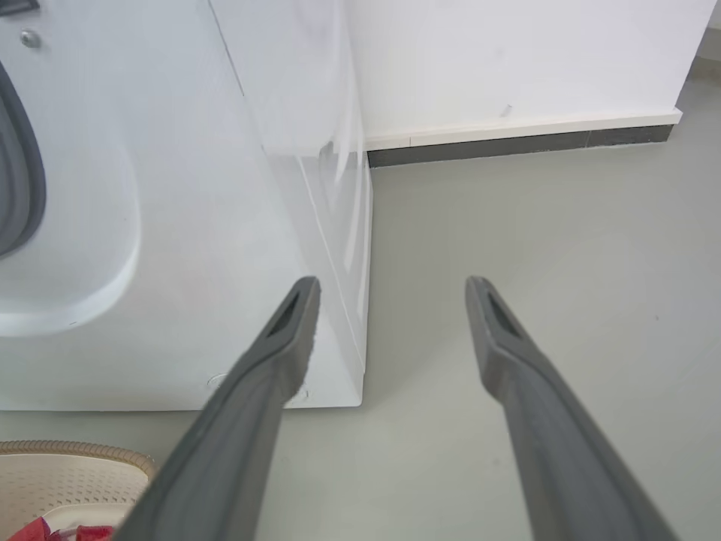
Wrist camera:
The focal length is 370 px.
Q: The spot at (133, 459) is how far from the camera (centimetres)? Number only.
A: 34.6
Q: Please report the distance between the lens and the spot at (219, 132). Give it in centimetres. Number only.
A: 19.6
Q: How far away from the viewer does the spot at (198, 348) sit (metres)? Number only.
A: 0.371
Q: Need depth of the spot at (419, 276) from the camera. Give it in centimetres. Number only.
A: 63.7
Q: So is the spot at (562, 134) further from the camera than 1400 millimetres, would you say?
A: No.
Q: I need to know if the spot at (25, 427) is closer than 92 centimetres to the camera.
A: Yes.
